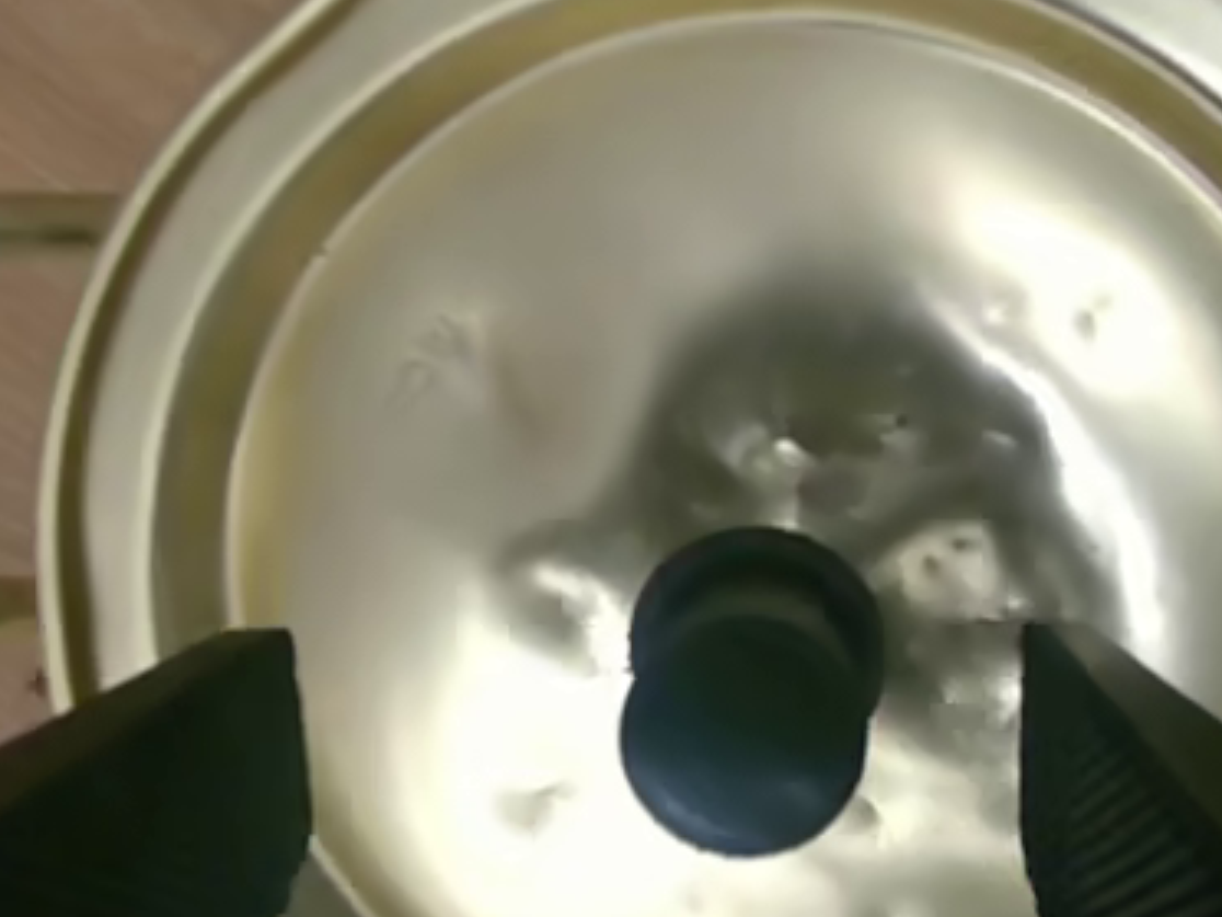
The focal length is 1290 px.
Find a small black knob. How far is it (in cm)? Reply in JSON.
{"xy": [753, 691], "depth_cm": 11.6}
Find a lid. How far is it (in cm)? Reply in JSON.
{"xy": [862, 188], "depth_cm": 13.5}
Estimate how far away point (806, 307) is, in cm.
13.7
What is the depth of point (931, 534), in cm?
13.9
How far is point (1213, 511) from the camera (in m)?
0.137
